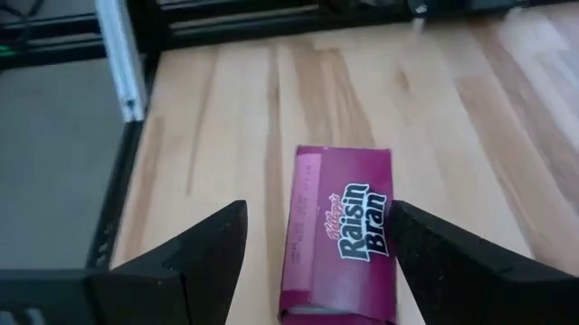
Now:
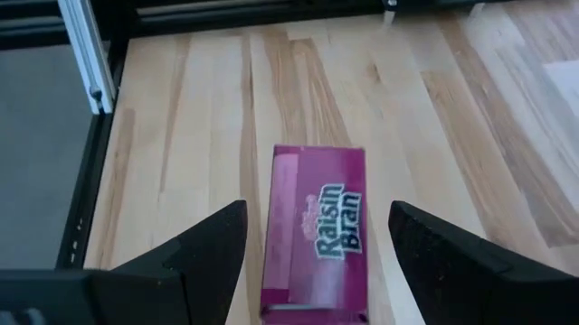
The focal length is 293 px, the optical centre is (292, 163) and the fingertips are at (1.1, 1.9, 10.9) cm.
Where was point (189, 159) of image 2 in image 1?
[215, 164]
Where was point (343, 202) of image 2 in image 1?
[368, 202]
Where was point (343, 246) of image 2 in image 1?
[368, 248]
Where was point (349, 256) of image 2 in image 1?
[375, 258]
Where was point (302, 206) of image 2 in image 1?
[325, 205]
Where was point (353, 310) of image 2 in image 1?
[379, 316]
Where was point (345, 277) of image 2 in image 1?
[370, 280]
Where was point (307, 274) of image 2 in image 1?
[329, 276]
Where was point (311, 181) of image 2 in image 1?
[335, 180]
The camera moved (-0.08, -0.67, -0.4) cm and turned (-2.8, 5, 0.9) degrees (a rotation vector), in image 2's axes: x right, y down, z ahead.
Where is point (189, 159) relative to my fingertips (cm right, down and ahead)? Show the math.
Match in image 1: (215, 164)
Lens distortion: small
Without the rotation = (215, 164) rotated by (2.8, -5, -0.9) degrees = (187, 151)
Disparity in y = 151 - 159 = -8 px, too small to triangulate
Depth ≈ 27.0 cm
Right of the camera = (x - centre x) * depth / focal length = (189 - 292) * 27.0 / 293 = -9.5 cm
Down from the camera = (y - centre y) * depth / focal length = (159 - 163) * 27.0 / 293 = -0.4 cm
From the fingertips = (right, down, depth) - fingertips = (-9.5, -0.4, 27.0) - (1.1, 1.9, 10.9) = (-10.6, -2.3, 16.1) cm
Would closing now pinch that exact spot? no
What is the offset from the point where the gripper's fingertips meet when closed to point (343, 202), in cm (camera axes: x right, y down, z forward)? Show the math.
Match in image 1: (368, 202)
Lens distortion: small
Without the rotation = (368, 202) rotated by (2.8, -5, -0.9) degrees = (341, 186)
Disparity in y = 186 - 202 = -16 px
Pixels from centre = 186 - 163 = 23 px
Depth = (focal length * move down - pixels from centre * move ahead) / disparity = (293 * (-0.67) - 23 * (-0.4)) / (-16) = (-196.31 - (-9.2)) / (-16) = -187.11 / (-16) = 11.7 cm
Right of the camera = (x - centre x) * depth / focal length = (343 - 292) * 11.7 / 293 = 2.0 cm
Down from the camera = (y - centre y) * depth / focal length = (202 - 163) * 11.7 / 293 = 1.6 cm
From the fingertips = (right, down, depth) - fingertips = (2.0, 1.6, 11.7) - (1.1, 1.9, 10.9) = (0.9, -0.3, 0.8) cm
Would closing now pinch that exact spot? maybe
